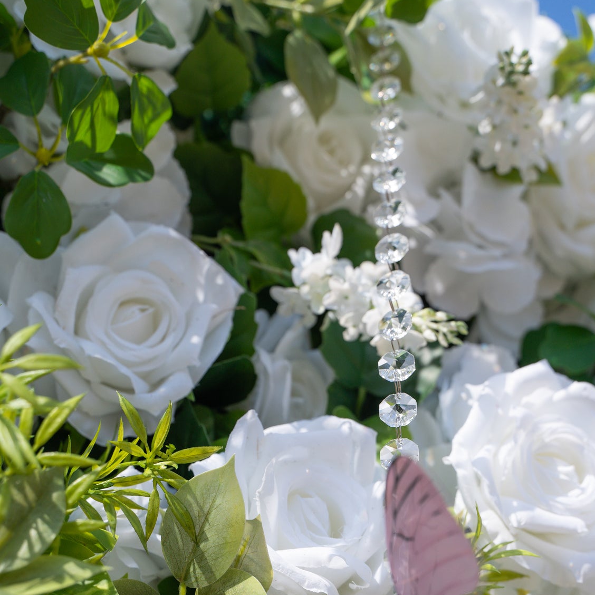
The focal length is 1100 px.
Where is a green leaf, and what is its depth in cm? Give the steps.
Position in the image: (209, 528)
Edge pixels: (188, 585), (231, 458)
Apparent span = √((231 - 188)² + (585 - 458)²) = 134 px
Physical span ≈ 4.7 cm
Distance = focal length · physical span / apparent span = 1100 · 4.7 / 134 = 38.6 cm
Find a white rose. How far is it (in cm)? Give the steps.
Position in the image: (125, 318)
Edge pixels: (14, 321), (232, 315)
Apparent span = √((232 - 14)² + (321 - 315)²) = 218 px
Physical span ≈ 9.2 cm
Distance = focal length · physical span / apparent span = 1100 · 9.2 / 218 = 46.4 cm
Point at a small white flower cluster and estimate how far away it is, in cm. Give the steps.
Position in the image: (511, 118)
Edge pixels: (509, 51), (522, 180)
Apparent span = √((522 - 509)² + (180 - 51)²) = 130 px
Physical span ≈ 6.3 cm
Distance = focal length · physical span / apparent span = 1100 · 6.3 / 130 = 53.3 cm
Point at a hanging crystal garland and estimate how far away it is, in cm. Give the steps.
Position in the image: (390, 240)
Edge pixels: (377, 16), (396, 456)
Apparent span = √((396 - 377)² + (456 - 16)²) = 440 px
Physical span ≈ 18.5 cm
Distance = focal length · physical span / apparent span = 1100 · 18.5 / 440 = 46.2 cm
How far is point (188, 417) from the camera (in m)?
0.462
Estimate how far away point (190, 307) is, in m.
0.471
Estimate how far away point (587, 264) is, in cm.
61.5
